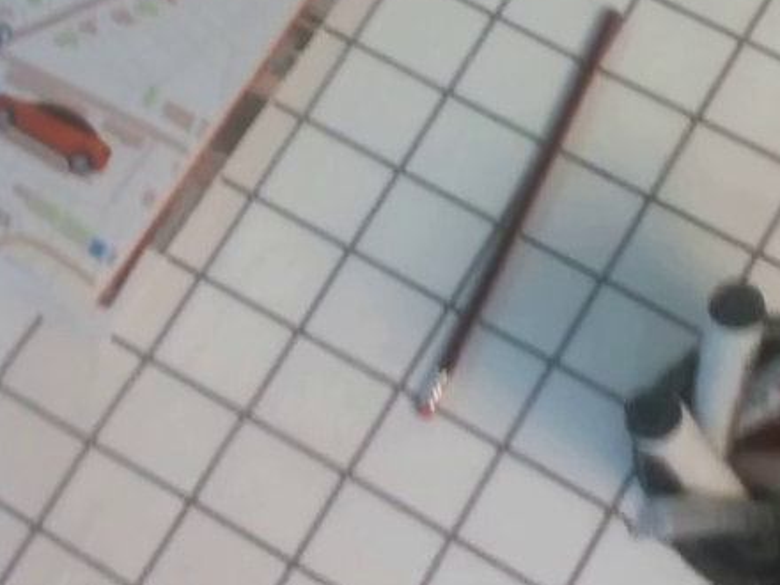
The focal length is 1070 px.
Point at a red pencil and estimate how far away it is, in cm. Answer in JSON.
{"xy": [608, 25], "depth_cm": 45.1}
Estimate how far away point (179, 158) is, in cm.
43.8
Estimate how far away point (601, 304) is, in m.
0.427
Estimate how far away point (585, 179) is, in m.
0.439
